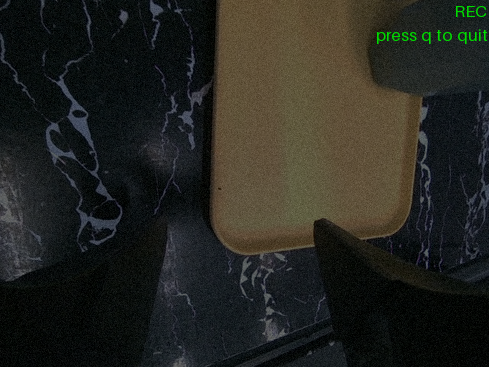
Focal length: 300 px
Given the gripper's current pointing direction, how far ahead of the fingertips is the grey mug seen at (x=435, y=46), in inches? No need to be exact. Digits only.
5
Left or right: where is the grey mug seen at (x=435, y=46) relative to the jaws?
right
